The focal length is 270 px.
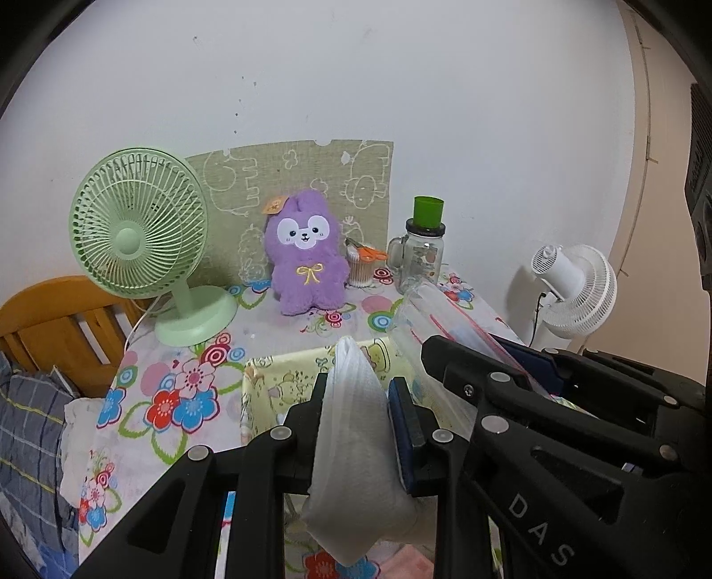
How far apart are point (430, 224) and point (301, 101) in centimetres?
33.3

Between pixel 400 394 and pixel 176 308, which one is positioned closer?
pixel 400 394

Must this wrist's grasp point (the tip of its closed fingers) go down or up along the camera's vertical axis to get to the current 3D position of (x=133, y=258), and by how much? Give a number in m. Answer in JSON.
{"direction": "up", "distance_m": 0.101}

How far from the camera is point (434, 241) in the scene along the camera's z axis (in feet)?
1.515

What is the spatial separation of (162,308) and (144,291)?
0.170m

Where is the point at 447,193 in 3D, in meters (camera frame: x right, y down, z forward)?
(0.202, -0.271, 0.566)

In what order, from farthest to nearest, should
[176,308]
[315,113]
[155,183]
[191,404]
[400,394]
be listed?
[176,308] > [315,113] > [191,404] > [155,183] > [400,394]

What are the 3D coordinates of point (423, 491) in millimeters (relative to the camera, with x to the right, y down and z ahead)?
(18, 49, 62)

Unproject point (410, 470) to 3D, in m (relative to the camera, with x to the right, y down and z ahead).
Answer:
(0.014, 0.043, 0.064)

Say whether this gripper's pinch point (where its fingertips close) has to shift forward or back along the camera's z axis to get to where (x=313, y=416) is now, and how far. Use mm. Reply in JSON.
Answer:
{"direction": "back", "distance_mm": 48}

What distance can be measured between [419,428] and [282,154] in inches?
20.30

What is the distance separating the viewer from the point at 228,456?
67mm

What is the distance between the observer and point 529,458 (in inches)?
1.63

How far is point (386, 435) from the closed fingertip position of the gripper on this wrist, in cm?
5.2

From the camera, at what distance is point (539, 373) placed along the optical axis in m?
0.093

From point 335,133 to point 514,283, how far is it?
0.695m

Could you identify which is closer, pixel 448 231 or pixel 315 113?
pixel 315 113

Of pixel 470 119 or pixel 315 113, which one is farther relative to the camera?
pixel 470 119

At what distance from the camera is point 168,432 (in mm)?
266

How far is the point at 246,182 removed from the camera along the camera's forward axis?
450 millimetres

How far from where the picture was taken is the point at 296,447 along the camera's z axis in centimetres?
7.1

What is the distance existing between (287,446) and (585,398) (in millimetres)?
120

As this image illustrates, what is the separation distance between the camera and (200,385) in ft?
1.096

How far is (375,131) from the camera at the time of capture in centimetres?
45.2

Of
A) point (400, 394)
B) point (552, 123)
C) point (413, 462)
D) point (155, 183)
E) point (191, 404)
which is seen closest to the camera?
point (413, 462)

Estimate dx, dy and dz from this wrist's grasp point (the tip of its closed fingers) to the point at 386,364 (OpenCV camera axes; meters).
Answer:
(0.031, 0.022, 0.163)

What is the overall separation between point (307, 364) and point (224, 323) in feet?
0.843
